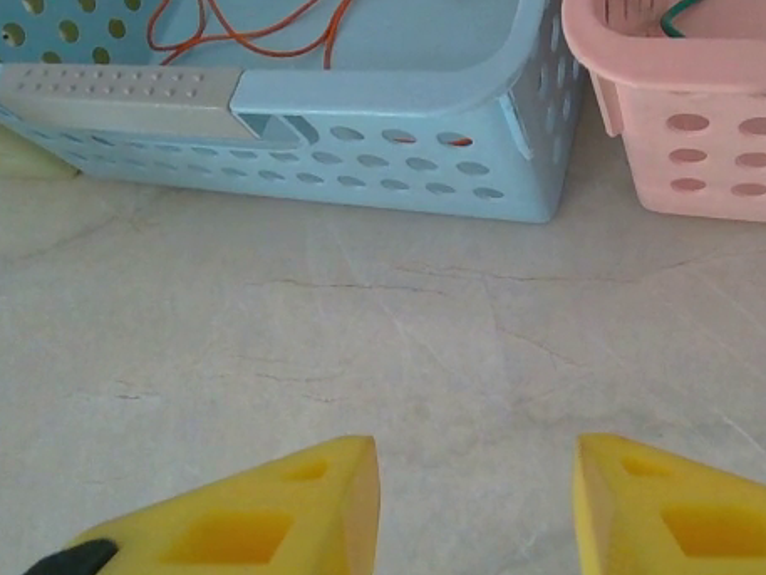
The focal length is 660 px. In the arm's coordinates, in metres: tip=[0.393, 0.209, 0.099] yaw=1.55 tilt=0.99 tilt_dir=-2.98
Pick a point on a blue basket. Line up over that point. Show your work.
Blue basket: at (443, 109)
Where the gripper would land: (567, 519)
Error right in the image ≈ -0.005 m
Error up in the image ≈ 0.066 m
Image right, in the arm's axes = (cos(yaw), sin(yaw)) = (cos(1.55), sin(1.55)) = (0.021, 1.000)
Image up, in the arm's axes = (-sin(yaw), cos(yaw)) = (-1.000, 0.021)
Move = error right × image right + error up × image up = -0.005 × (0.021, 1.000) + 0.066 × (-1.000, 0.021) = (-0.066, -0.004) m
Target = tip + move = (0.393, 0.209) + (-0.066, -0.004) = (0.327, 0.205) m
Distance to move = √((-0.066)² + (-0.004)²) = 0.066 m
Lined up to begin with (within 0.02 m)? 0.066 ≥ 0.02, so no
